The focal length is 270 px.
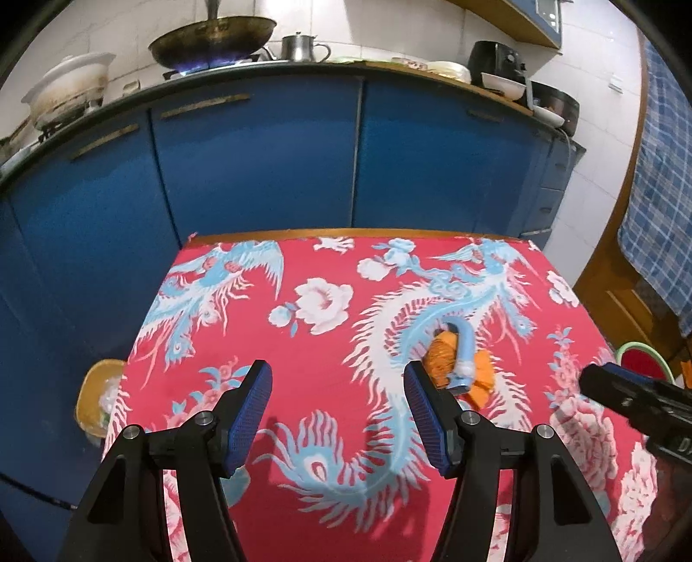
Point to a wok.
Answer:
[212,36]

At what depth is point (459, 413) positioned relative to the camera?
0.077 m

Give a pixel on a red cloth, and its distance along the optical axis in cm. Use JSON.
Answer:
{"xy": [328, 389], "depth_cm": 19.8}

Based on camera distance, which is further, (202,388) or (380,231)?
(380,231)

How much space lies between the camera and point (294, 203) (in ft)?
1.682

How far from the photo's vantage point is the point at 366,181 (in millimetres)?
542

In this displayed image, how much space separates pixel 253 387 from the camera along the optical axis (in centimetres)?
9.5

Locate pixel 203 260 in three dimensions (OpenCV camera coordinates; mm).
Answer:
(-175, -45, 308)

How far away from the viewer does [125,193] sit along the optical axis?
1.099 feet

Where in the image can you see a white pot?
(69, 87)

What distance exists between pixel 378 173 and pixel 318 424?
20.51 inches

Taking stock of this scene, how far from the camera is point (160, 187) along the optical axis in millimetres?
366

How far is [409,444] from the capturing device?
0.543 ft

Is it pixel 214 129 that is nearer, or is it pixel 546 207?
pixel 214 129

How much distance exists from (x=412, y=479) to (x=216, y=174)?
0.506 metres

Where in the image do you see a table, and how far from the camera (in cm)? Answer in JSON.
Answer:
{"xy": [268, 235], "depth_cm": 34.8}

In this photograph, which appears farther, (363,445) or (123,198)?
(123,198)

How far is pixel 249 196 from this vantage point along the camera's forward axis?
46.1 cm

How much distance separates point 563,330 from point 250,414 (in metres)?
0.339

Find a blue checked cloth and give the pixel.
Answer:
(661, 207)

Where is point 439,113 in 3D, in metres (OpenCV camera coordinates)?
(0.225, -0.417, 0.474)

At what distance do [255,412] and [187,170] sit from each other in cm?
44.9

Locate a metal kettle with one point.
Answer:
(300, 47)
